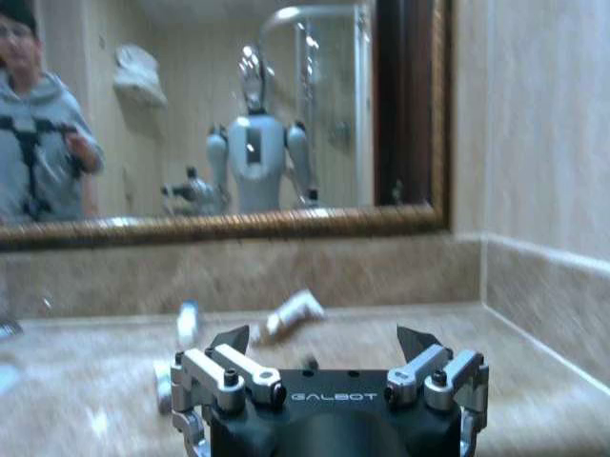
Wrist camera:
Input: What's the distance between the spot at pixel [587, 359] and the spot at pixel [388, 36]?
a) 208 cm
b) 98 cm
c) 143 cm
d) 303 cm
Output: c
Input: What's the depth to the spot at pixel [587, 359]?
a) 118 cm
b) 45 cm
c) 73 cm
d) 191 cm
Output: b
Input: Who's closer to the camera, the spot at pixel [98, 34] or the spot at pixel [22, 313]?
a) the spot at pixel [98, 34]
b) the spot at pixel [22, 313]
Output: b
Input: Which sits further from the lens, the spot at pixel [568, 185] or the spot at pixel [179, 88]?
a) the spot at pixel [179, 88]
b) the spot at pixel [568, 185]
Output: a
